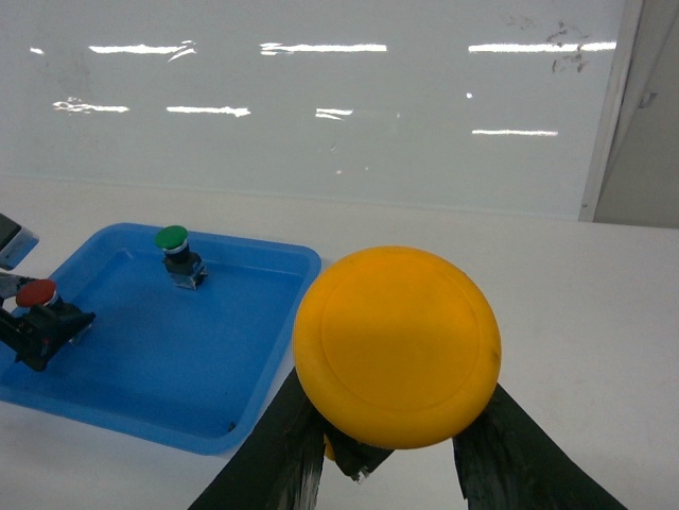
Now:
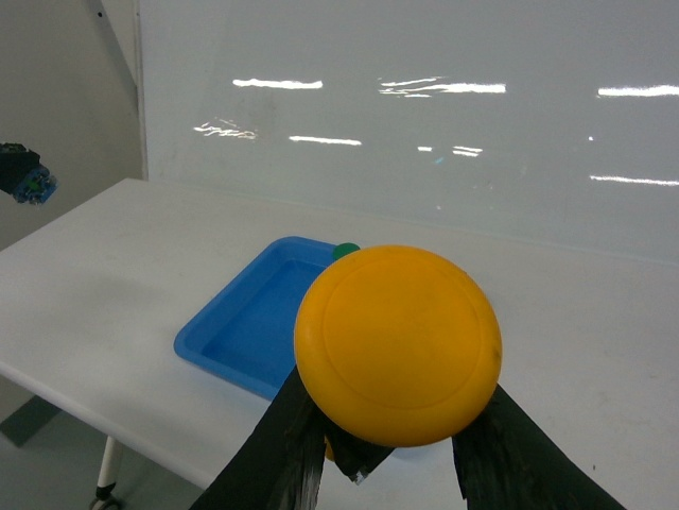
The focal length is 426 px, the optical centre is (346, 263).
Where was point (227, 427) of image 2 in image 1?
[29, 464]
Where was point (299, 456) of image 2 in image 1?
on the gripper
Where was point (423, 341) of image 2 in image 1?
moved
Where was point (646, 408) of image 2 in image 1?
hidden
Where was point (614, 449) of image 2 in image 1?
hidden
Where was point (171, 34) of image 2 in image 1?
out of view
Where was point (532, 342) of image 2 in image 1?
hidden
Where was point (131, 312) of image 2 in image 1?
out of view
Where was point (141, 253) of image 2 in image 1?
out of view
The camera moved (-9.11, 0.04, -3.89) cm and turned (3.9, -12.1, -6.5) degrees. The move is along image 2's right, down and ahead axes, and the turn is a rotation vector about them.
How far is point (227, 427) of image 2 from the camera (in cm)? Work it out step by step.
Match in image 1: (29, 464)
Lens distortion: small
With the camera's turn undone = (29, 464) rotated by (-3.9, 12.1, 6.5) degrees = (125, 443)
Parallax in x = 125 − 227 = -102 px
Pixels from centre = 125 − 346 = -221 px
Depth = (focal length × move right − pixels from centre × move ahead) ÷ parallax = (426 × (-9.11) − (-221) × (-3.89)) ÷ (-102) = (-3880.86 − 859.69) ÷ (-102) = -4740.55 ÷ (-102) = 46.5 cm
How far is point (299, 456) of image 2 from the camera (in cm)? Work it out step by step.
Match in image 1: it moves with the camera, so can't triangulate
Depth ≈ 6.8 cm
